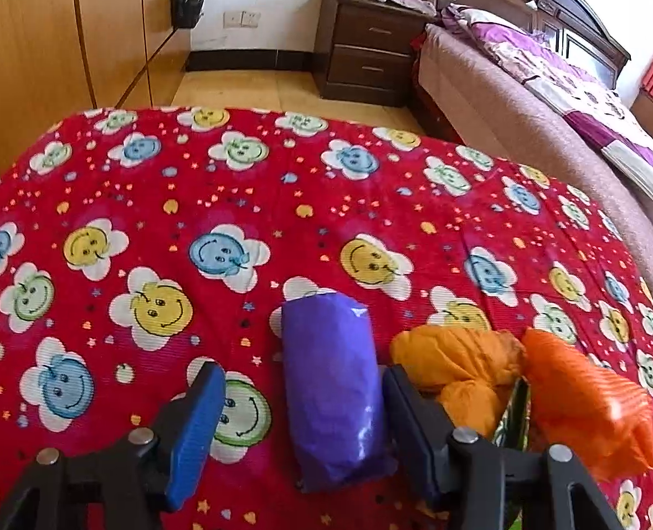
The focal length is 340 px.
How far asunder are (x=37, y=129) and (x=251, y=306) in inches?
17.41

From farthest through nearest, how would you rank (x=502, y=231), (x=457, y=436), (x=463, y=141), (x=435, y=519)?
(x=463, y=141), (x=502, y=231), (x=435, y=519), (x=457, y=436)

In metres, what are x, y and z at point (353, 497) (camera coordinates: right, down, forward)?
(0.011, 0.084, 0.103)

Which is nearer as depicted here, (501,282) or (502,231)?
(501,282)

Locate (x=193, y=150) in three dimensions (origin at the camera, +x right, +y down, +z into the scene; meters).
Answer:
(-0.086, -0.076, 0.202)

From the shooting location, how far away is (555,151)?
71.1 cm

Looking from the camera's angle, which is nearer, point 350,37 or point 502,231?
point 502,231

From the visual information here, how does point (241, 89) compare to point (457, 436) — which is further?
point (241, 89)

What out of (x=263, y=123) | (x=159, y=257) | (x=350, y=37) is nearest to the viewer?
(x=159, y=257)

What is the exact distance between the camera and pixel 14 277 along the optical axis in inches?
4.87

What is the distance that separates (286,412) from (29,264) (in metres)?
0.155

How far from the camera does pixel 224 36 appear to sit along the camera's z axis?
1.368m

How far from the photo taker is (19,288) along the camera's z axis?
0.121m

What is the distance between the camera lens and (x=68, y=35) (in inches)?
12.72

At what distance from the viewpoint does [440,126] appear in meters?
1.242

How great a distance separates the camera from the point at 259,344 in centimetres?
13.3

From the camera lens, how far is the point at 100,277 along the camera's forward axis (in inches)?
5.36

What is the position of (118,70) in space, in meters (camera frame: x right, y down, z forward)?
(-0.457, -0.449, 0.570)

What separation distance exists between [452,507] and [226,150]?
0.711ft

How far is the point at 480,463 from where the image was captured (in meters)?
0.063

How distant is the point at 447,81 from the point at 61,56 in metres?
1.247

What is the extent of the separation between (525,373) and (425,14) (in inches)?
62.95

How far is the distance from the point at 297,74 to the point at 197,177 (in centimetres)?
167.7
